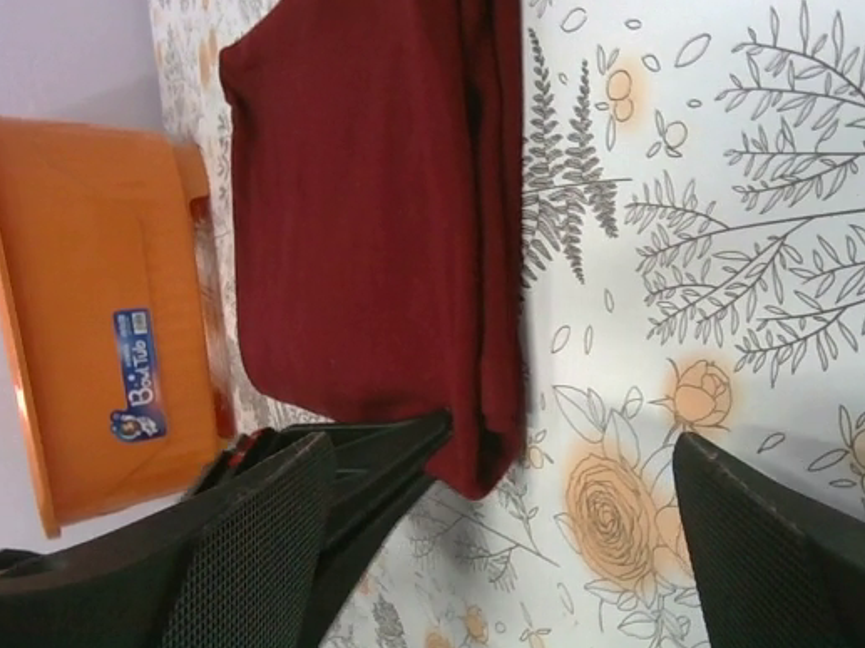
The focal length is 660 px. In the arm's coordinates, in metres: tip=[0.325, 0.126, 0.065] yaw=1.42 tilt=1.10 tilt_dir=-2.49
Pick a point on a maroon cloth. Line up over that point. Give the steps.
Maroon cloth: at (377, 96)
Spot straight below the gripper: (657, 410)
Error right in the picture ≈ -0.131 m
Error up in the picture ≈ 0.097 m
Picture right, in the arm's axes = (cos(yaw), sin(yaw)) = (cos(1.42), sin(1.42)) = (0.150, 0.989)
Picture up, in the arm's axes = (-sin(yaw), cos(yaw)) = (-0.989, 0.150)
Move = error right * picture right + error up * picture up = -0.131 * (0.150, 0.989) + 0.097 * (-0.989, 0.150) = (-0.116, -0.115) m
New position = tip + move = (0.325, 0.126) + (-0.116, -0.115) = (0.209, 0.011) m
Distance to move = sqrt((-0.116)^2 + (-0.115)^2) = 0.163 m
Lined up before the move (within 0.02 m)? 0.163 >= 0.02, so no
